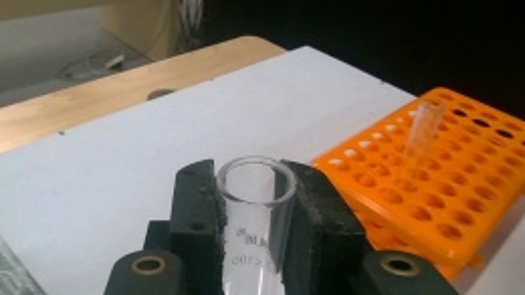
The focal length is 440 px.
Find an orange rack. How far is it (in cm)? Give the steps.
Pixel: (429, 201)
Opposite edges: (373, 125), (501, 218)
Size in pixels = sqrt((501 - 373)**2 + (218 - 125)**2) = 158 px
Physical size ~ 12.5 cm
Distance = focal length * physical size / size in pixels = 440 * 12.5 / 158 = 34.8 cm
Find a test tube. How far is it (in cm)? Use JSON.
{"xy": [257, 180], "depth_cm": 10.2}
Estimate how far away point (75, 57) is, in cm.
204.3
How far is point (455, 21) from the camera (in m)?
1.00
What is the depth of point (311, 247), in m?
0.08
